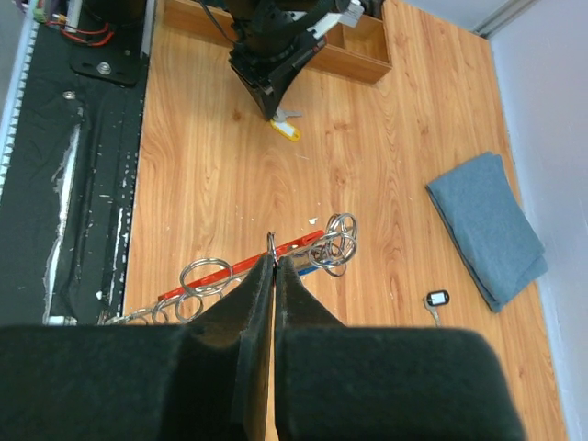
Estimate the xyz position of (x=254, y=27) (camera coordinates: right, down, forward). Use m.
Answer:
(-0.035, -0.187, 0.347)

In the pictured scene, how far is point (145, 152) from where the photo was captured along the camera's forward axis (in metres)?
0.417

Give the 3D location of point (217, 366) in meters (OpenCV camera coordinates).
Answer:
(-0.009, 0.019, 0.045)

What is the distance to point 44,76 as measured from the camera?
1.270ft

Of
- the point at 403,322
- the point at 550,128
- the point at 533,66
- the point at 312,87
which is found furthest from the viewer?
the point at 533,66

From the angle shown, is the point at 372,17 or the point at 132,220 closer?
the point at 132,220

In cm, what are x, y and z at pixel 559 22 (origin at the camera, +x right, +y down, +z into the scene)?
(54.0, -39.3, 71.2)

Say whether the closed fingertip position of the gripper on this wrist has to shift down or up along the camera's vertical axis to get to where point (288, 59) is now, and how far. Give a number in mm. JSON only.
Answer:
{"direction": "up", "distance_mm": 194}

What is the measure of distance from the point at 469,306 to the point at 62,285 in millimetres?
572

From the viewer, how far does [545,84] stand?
72.2 cm

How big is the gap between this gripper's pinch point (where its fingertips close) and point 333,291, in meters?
0.343

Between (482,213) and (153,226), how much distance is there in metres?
0.543

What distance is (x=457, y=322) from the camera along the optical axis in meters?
0.559

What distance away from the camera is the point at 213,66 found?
0.486m

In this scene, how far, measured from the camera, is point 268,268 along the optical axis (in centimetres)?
12.7

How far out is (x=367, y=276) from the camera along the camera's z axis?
50.7cm

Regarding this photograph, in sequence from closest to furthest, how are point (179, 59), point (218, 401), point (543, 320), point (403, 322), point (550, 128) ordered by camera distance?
point (218, 401)
point (179, 59)
point (403, 322)
point (543, 320)
point (550, 128)

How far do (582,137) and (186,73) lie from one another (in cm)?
70.0

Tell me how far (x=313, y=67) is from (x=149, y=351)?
587mm

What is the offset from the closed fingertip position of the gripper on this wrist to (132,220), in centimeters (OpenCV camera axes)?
(-16.8, -1.8, 24.4)

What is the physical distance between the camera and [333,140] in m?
0.544

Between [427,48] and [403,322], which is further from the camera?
[427,48]

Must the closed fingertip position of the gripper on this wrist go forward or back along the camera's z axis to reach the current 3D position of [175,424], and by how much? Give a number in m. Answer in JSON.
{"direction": "back", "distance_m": 0.116}

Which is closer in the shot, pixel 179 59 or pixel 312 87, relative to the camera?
pixel 179 59

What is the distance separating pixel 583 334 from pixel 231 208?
0.645m

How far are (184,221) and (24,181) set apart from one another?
0.161 meters

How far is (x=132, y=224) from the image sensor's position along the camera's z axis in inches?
15.38
